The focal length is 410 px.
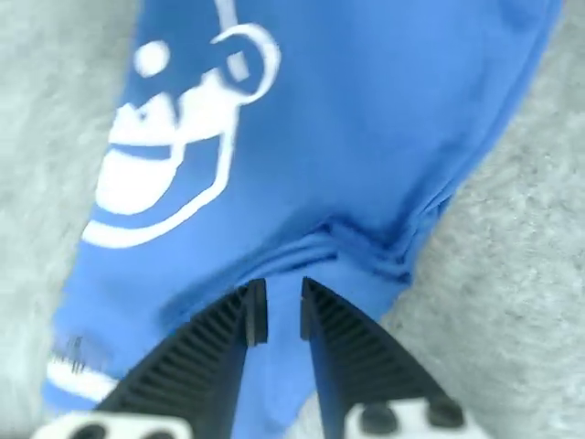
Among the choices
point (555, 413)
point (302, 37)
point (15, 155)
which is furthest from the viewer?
point (555, 413)

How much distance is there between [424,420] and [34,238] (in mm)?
194

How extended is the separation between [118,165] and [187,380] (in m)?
0.123

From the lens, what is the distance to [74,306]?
202 mm

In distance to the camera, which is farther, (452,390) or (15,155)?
(452,390)

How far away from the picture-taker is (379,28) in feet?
0.519

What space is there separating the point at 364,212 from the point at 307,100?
0.176 feet

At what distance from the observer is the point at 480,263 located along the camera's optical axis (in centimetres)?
19.0

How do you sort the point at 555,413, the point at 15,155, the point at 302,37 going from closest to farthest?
the point at 302,37, the point at 15,155, the point at 555,413

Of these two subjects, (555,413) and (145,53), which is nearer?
(145,53)

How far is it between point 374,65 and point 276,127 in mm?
46

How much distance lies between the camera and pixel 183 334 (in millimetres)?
103

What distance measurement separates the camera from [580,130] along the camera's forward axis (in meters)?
0.169

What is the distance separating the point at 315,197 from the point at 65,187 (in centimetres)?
11.4

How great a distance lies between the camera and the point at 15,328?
8.43 inches

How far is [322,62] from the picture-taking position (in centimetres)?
16.4

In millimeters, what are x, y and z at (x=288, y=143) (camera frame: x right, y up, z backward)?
(-1, 33, -173)

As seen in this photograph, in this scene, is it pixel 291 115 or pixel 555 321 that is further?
pixel 555 321

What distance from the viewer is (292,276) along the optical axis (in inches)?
7.47

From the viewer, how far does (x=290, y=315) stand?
19.6 centimetres

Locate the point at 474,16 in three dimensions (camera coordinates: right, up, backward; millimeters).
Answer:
(69, 76, -154)

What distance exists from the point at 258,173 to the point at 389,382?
11.2cm

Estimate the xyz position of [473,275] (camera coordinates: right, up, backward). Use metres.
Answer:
(0.085, -0.025, -0.192)
